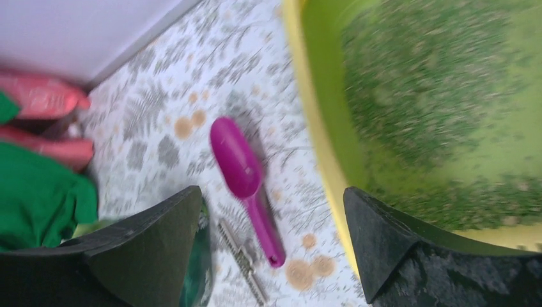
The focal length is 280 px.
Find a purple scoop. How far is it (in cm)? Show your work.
Pixel: (240, 165)
Endpoints: (219, 117), (282, 264)
Size in pixels = √((282 - 219)² + (264 - 117)²) = 160 px
Actual size ≈ 23.0 cm
Depth = focal length × actual size / size in pixels = 280 × 23.0 / 160 = 40.2 cm
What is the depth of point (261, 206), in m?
0.399
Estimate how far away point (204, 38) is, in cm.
46.3
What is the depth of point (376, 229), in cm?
10.1
